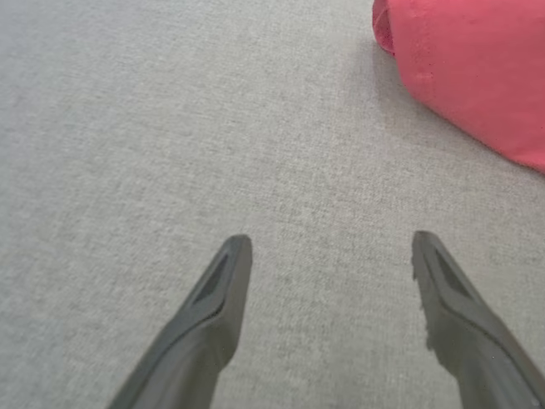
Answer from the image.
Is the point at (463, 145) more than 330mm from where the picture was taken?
no
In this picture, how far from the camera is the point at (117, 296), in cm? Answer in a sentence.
The camera sees the point at (117, 296) at a depth of 15cm.
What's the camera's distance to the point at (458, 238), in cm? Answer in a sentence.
In this image, the depth of the point at (458, 238) is roughly 17cm.
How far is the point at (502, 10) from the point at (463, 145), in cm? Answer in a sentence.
The distance from the point at (502, 10) to the point at (463, 145) is 7cm.
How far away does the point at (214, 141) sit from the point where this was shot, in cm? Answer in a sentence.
From the lens, the point at (214, 141) is about 19cm away.
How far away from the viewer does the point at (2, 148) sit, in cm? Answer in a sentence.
The estimated depth of the point at (2, 148) from the camera is 18cm.
